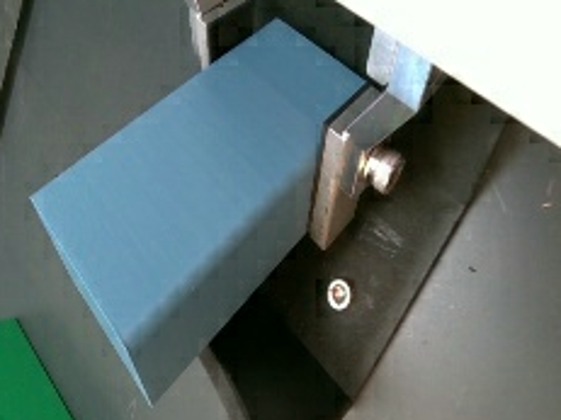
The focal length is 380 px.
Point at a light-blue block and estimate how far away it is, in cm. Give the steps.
Pixel: (171, 224)
Endpoints: (89, 301), (321, 129)
Span in the image = sqrt((321 - 89)^2 + (301 - 129)^2) = 289 px
Real span ≈ 8.3 cm
Distance = focal length * real span / span in the image = 380 * 8.3 / 289 = 10.9 cm
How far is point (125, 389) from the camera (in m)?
0.24
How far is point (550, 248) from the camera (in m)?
0.12
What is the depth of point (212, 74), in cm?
14.4
